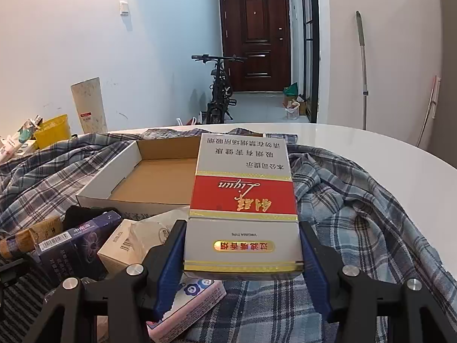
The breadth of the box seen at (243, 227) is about 0.054 m.
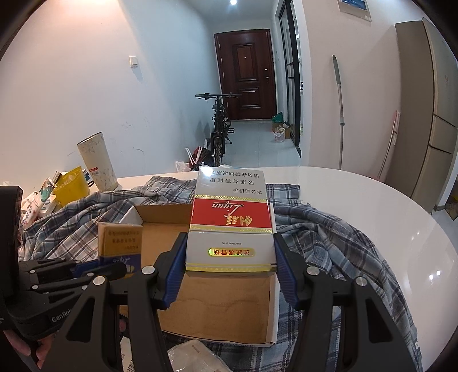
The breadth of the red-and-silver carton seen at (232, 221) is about 0.057 m.
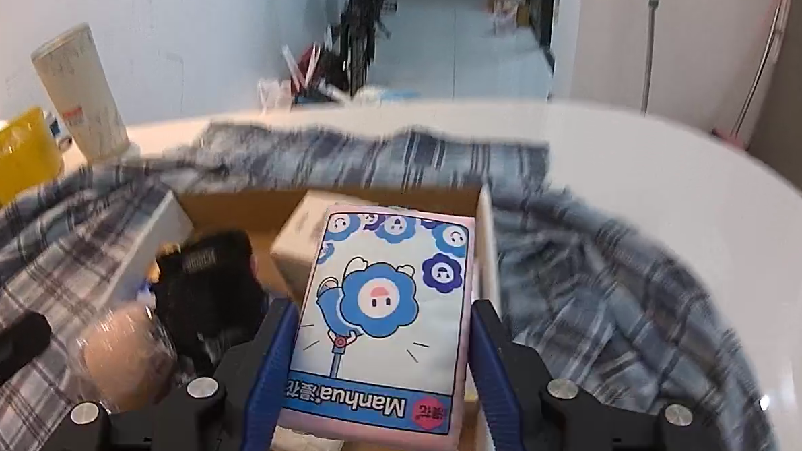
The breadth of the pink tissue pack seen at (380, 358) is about 0.045 m.
